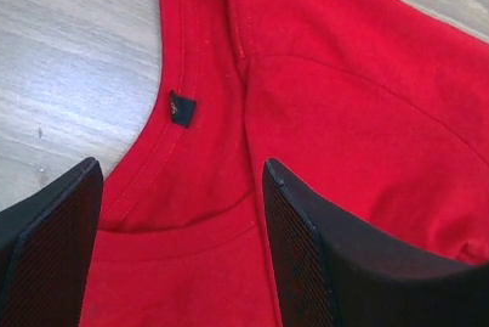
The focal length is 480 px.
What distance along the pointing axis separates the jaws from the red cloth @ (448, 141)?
3.7 inches
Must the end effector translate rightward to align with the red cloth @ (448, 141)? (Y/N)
Y
